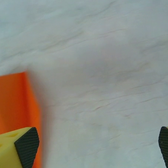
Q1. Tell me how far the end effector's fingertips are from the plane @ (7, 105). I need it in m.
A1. About 0.209 m

